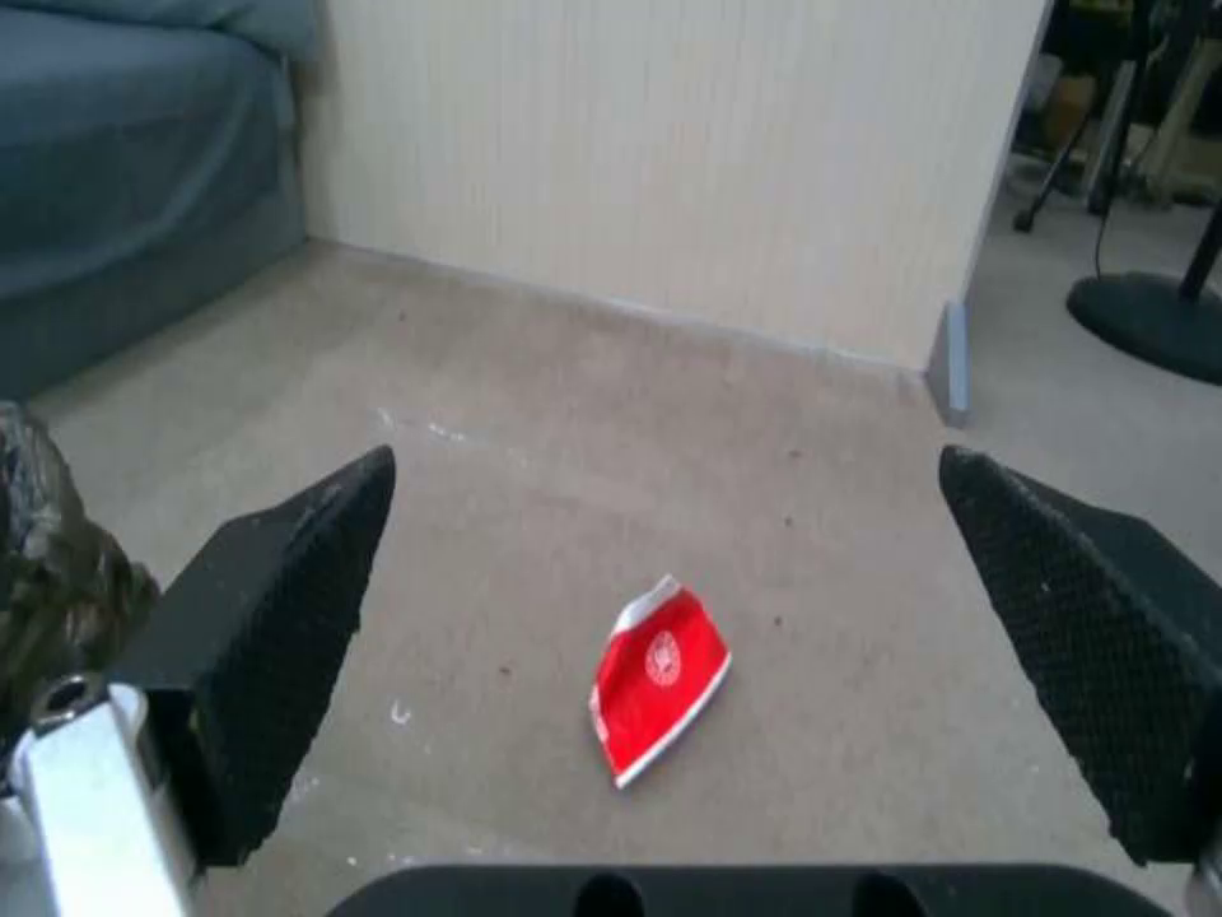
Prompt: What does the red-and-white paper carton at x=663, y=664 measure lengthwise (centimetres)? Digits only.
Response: 14.0

